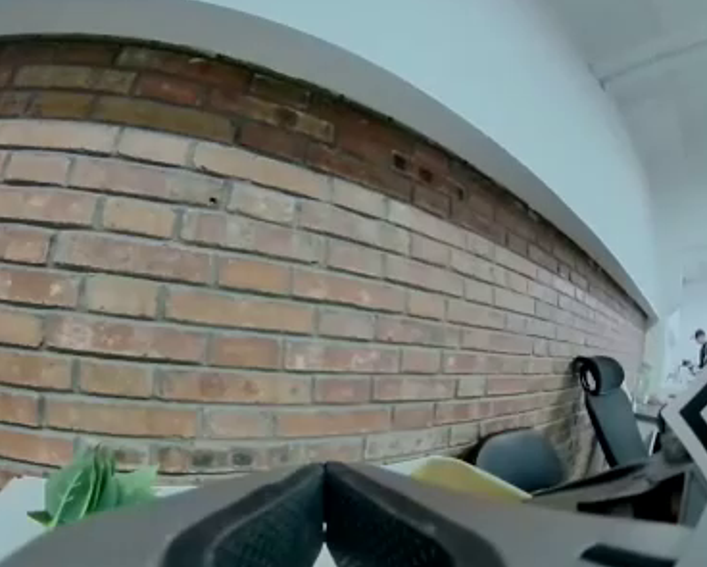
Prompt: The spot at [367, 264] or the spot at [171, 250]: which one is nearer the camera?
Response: the spot at [171, 250]

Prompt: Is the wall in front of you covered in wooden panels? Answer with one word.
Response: No

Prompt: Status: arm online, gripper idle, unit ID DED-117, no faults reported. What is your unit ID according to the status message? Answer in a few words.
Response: Unit ID DED-117

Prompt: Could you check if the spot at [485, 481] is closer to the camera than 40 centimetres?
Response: yes

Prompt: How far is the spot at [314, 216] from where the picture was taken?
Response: 48.6 centimetres

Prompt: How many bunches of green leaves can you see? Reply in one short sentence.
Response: I can see one bunch of green leaves.

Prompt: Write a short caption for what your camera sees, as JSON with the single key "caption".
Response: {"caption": "A long brick wall beneath a white upper wall, seen past a dark gripper"}

